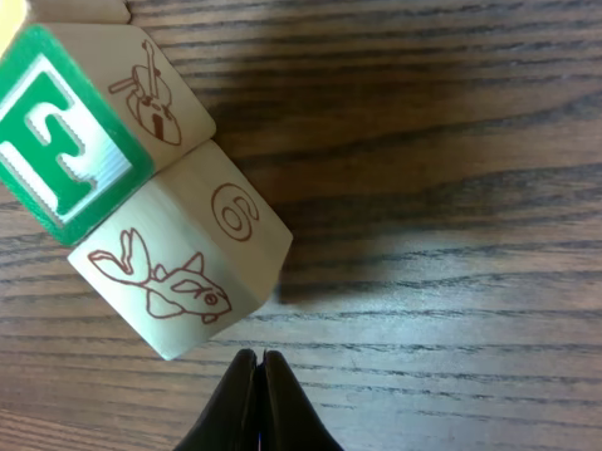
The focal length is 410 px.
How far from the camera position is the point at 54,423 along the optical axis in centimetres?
15.2

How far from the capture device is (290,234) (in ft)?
0.303

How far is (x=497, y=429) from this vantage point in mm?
114

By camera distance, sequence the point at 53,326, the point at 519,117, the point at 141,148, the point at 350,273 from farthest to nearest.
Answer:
the point at 53,326, the point at 350,273, the point at 519,117, the point at 141,148

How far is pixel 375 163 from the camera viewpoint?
8.9 centimetres

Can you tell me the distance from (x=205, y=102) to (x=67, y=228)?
41mm

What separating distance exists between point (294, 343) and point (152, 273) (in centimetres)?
5.7

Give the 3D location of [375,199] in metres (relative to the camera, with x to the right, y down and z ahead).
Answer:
(0.016, -0.006, 0.093)

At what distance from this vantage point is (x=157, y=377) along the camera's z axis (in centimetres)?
13.0

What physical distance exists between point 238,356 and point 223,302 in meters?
0.025

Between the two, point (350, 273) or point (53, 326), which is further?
point (53, 326)

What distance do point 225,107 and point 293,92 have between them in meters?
0.016

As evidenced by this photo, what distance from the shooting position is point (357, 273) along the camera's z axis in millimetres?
101

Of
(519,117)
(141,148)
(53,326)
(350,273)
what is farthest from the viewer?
(53,326)

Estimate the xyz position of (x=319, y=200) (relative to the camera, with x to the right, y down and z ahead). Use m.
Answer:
(0.004, -0.006, 0.095)

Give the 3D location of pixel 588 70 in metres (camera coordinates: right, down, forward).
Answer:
(0.050, -0.027, 0.076)

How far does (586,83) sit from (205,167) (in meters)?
0.070

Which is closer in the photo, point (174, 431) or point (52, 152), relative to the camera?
point (52, 152)

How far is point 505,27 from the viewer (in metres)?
0.075

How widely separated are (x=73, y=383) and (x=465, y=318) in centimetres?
13.2

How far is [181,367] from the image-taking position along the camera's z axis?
4.96 inches

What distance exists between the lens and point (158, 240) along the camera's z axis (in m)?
0.065
